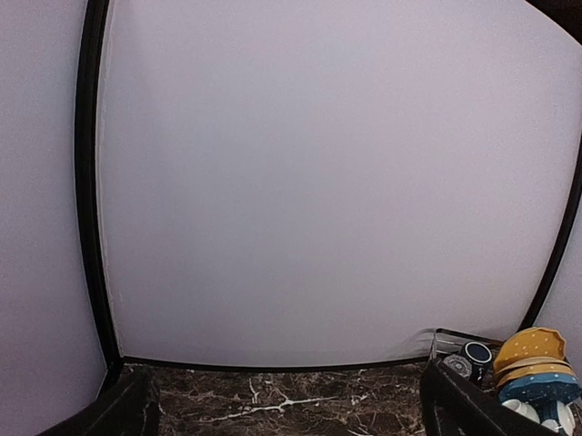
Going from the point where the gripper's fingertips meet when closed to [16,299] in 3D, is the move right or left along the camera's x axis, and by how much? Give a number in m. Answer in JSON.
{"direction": "left", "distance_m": 0.336}

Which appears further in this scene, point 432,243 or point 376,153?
point 432,243

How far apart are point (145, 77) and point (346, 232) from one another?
45.4cm

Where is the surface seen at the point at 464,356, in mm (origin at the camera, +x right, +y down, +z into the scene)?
(393, 299, 555)

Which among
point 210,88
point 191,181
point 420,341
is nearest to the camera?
point 210,88

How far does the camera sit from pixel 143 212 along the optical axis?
0.52 meters

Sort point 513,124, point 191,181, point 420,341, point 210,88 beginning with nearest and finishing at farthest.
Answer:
1. point 210,88
2. point 191,181
3. point 513,124
4. point 420,341

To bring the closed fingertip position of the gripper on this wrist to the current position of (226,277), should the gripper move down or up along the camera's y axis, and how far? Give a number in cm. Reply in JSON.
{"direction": "down", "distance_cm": 5.6}

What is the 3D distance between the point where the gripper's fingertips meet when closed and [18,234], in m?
0.39

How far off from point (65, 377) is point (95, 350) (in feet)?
0.50

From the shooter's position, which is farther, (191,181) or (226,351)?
(226,351)

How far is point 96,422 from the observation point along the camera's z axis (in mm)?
56

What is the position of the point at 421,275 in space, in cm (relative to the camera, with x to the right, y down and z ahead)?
(30.7, 12.6, 64.0)

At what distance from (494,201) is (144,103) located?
2.457 ft

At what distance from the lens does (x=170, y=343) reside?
24.15 inches

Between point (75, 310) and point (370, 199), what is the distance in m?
0.58

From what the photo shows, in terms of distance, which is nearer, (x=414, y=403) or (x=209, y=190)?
(x=209, y=190)

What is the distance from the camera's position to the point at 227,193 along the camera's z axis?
1.728 feet

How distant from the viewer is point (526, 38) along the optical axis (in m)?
0.48

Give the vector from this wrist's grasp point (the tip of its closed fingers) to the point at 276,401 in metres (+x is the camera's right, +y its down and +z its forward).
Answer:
(-0.015, 0.310, 0.460)

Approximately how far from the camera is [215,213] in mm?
535

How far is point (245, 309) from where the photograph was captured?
1.988 ft

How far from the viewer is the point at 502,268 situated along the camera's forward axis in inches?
26.77

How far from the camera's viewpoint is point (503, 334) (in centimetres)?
77.7

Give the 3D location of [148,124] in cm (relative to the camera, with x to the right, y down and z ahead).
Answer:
(-22.3, -15.6, 47.0)

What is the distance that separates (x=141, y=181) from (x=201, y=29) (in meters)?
0.28

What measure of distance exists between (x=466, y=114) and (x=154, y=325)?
2.557 feet
